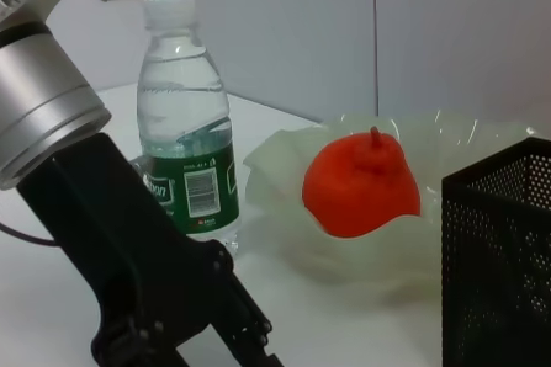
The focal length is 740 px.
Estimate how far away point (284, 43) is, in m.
0.789
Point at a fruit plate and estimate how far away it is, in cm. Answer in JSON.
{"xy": [444, 142], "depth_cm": 58.6}
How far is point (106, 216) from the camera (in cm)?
30.2
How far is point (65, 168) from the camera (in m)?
0.301
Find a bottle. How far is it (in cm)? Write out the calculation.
Pixel: (186, 166)
Endpoints: (139, 129), (229, 121)
Apparent size = √((229 - 139)² + (129 - 121)²) = 90 px
True size ≈ 5.7 cm
Depth = focal length · true size / apparent size = 740 · 5.7 / 90 = 46.9 cm
